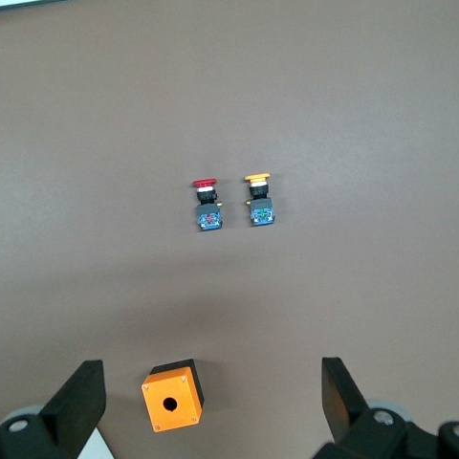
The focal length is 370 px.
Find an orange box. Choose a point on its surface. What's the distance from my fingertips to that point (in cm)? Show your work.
Where the fingertips would meet: at (213, 365), depth ≈ 16.4 cm
Orange box: at (172, 395), depth ≈ 55.2 cm
Ahead = object depth - fingertip depth = 55.2 - 16.4 = 38.8 cm
Right of the fingertips ≈ -8.6 cm
Down from the fingertips ≈ 18.7 cm
Straight-line distance = √(ahead² + right² + down²) = √(38.8² + (-8.6)² + 18.7²) = 43.9 cm
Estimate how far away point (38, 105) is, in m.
0.593
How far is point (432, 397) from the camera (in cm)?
59.6
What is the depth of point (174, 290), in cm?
60.5
